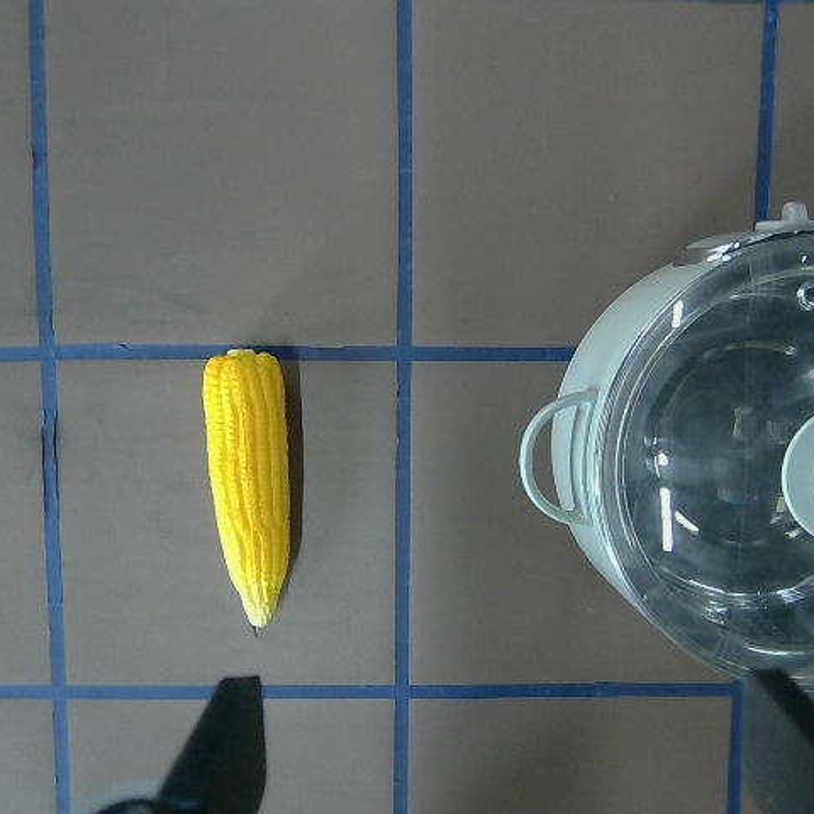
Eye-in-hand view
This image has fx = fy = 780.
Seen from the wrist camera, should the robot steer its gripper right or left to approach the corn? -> left
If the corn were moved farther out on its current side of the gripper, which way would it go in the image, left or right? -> left
